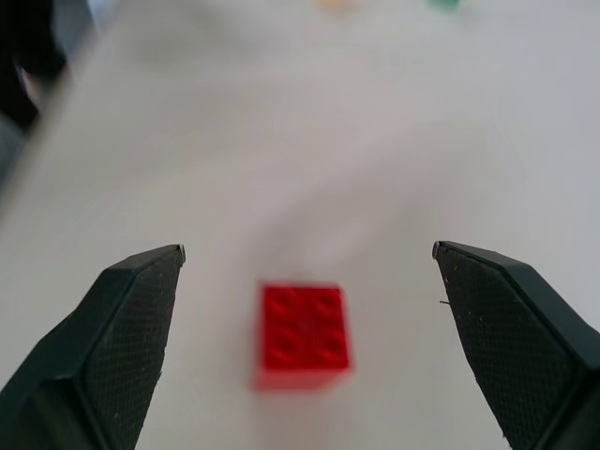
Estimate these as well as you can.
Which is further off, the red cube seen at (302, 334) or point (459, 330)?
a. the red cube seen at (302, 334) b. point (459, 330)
a
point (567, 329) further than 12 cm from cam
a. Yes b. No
b
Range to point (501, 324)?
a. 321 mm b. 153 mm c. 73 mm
c
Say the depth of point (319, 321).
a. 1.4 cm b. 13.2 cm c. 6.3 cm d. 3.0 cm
b
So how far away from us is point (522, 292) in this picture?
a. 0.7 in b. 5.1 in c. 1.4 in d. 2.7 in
d
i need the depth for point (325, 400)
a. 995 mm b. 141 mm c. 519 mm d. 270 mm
b
